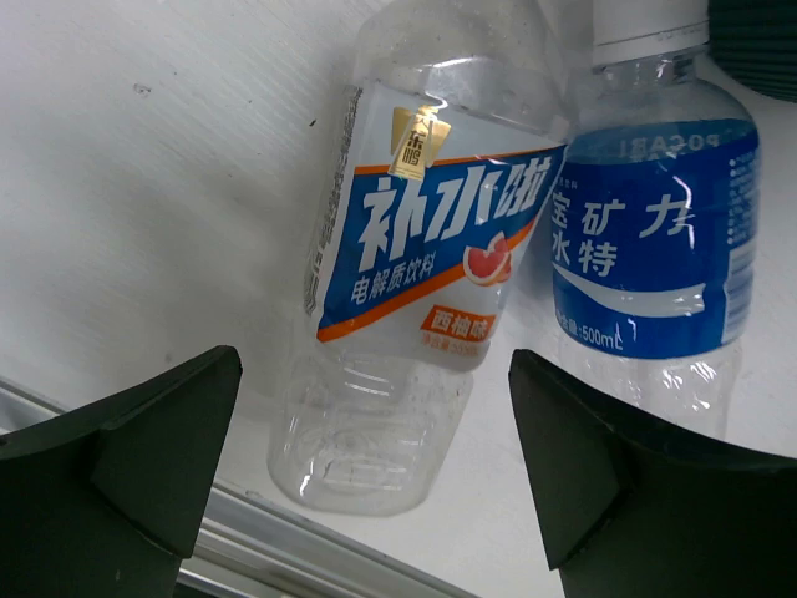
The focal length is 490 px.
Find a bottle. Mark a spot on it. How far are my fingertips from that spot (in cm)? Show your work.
Where the fingertips would meet: at (371, 358), depth ≈ 14.9 cm
Bottle: at (455, 125), depth ≈ 11.8 cm
Forward = object depth − fingertip depth = 11.8 − 14.9 = -3.1 cm
Right of the fingertips ≈ 2.1 cm
Down from the fingertips ≈ -6.0 cm
Total distance = √(forward² + right² + down²) = √((-3.1)² + 2.1² + (-6.0)²) = 7.1 cm
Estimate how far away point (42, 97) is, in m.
0.160
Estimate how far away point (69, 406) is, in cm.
21.0
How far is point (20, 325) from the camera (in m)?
0.192
